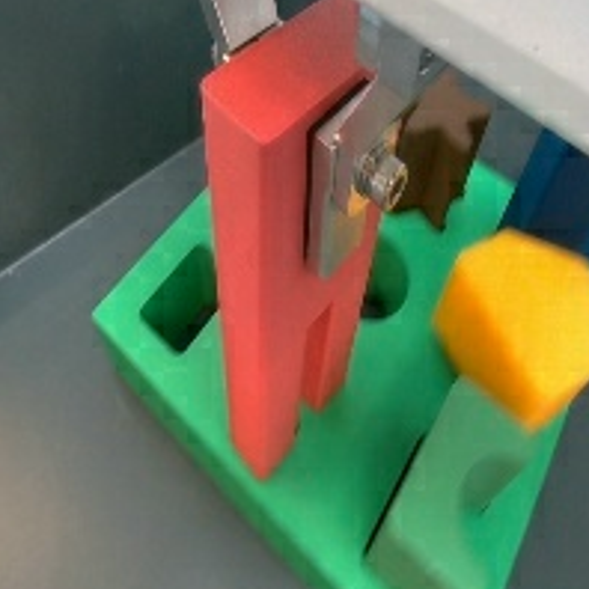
Q1. Estimate depth: pixel x=19, y=313. [centimetres]
A1. 31.3

Q2. Could you check which is nearer to the camera, pixel x=87, y=28 or pixel x=414, y=370?
A2. pixel x=414, y=370

Q3. How far into the scene is pixel x=13, y=84, counting from the camera? [centimetres]
A3. 29.2

Q4. From where the camera sits, does pixel x=334, y=477 lie nearer than pixel x=313, y=63? True or false?
A4. False.

Q5. From the camera, how far is pixel x=188, y=242? [centimetres]
A5. 28.5

Q6. Give me the direct distance from pixel x=13, y=84 to pixel x=188, y=242. [centimetres]
A6. 14.1

